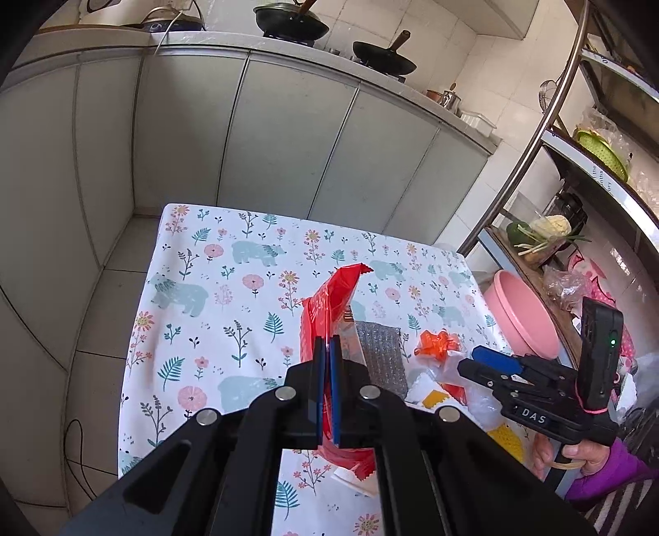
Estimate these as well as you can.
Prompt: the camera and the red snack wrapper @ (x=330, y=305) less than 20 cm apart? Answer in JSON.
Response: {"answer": true}

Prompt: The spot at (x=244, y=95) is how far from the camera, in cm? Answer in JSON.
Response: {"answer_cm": 64.8}

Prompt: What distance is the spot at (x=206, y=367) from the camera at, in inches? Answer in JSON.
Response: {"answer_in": 7.1}

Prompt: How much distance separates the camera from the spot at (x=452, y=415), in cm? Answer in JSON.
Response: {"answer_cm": 6.5}

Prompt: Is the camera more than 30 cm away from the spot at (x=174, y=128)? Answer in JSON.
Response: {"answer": true}

